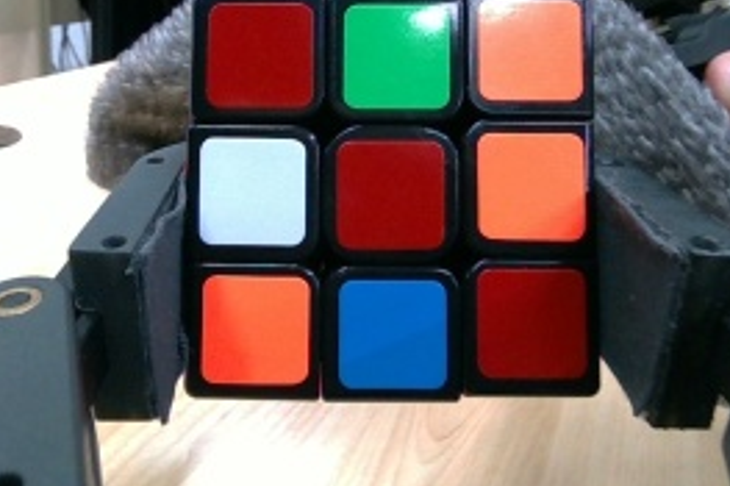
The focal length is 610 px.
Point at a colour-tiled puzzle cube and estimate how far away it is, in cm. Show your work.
Pixel: (392, 281)
Edges: (190, 195), (589, 195)
Apparent size = 589 - 190 = 399 px
Actual size ~ 6.0 cm
Depth = focal length * actual size / apparent size = 610 * 6.0 / 399 = 9.2 cm
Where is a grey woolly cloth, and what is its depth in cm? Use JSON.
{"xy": [664, 129], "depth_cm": 12.5}
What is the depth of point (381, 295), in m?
0.090
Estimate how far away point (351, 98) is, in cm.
9.2
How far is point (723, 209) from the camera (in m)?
0.121
